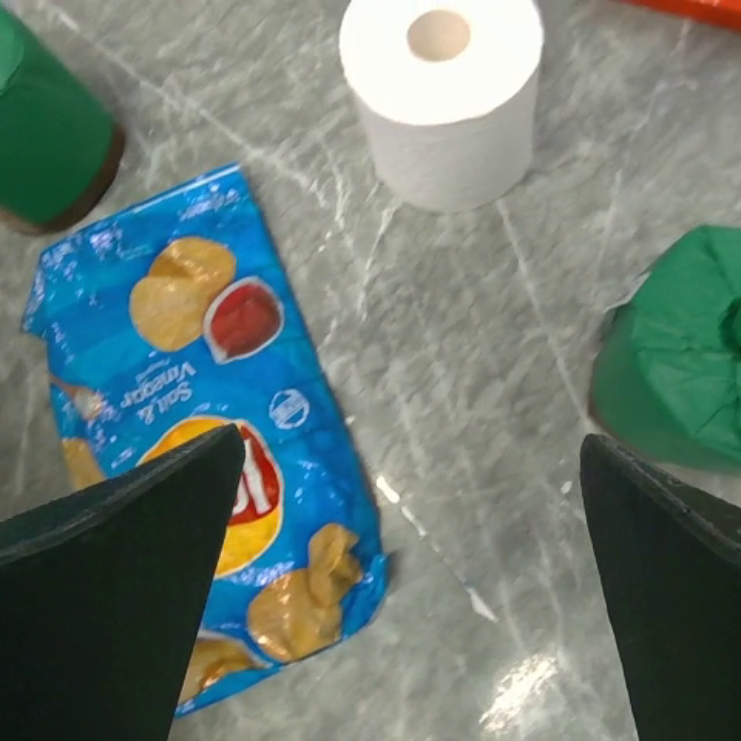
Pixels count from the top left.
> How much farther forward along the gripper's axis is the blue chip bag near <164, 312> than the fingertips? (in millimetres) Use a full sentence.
The blue chip bag near <164, 312> lies ahead of the gripper tips, along the gripper axis, by 199 mm.
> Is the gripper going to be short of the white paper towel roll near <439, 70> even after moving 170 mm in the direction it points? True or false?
True
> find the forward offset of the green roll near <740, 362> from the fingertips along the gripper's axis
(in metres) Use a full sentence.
Counting only the direction the gripper points, the green roll near <740, 362> is ahead of the jaw tips by 0.093 m.
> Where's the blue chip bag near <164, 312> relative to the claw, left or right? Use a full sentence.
To line up with the blue chip bag near <164, 312>, the gripper must shift left.
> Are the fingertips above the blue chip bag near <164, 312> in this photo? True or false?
False.
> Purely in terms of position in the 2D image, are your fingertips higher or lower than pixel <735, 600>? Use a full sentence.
The fingertips are higher in the 2D image.
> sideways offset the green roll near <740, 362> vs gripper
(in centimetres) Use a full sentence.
Measured left/right from the fingertips, the green roll near <740, 362> sits 14.0 cm to the right.
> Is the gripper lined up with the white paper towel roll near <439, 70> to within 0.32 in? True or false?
False
